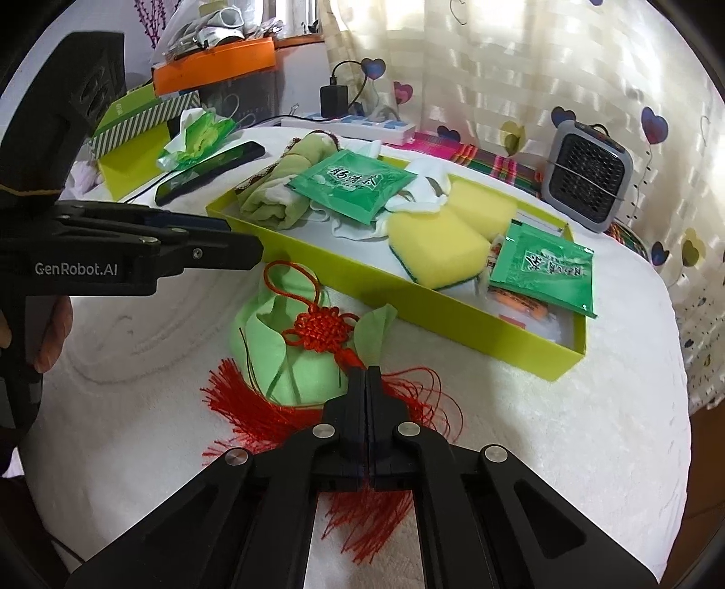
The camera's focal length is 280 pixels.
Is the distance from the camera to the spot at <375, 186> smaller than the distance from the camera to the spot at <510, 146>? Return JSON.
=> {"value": true}
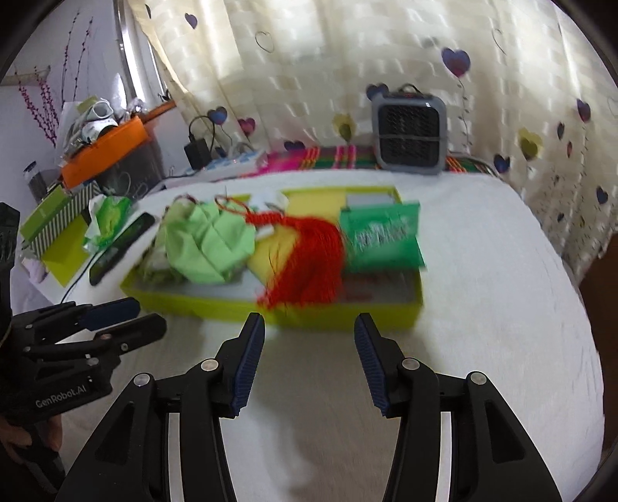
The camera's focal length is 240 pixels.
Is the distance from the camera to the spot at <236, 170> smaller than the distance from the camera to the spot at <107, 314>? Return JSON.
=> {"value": false}
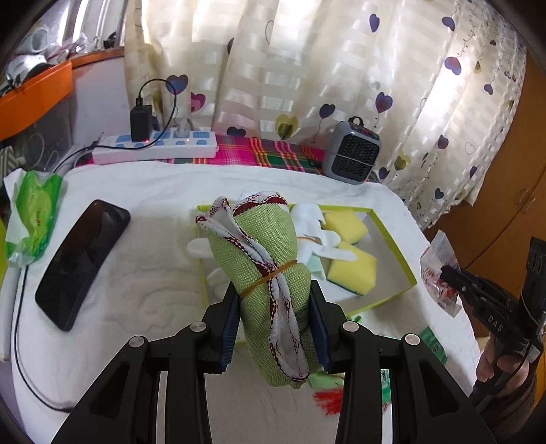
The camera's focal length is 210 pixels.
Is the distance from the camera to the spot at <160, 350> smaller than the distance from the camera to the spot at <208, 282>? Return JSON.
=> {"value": true}
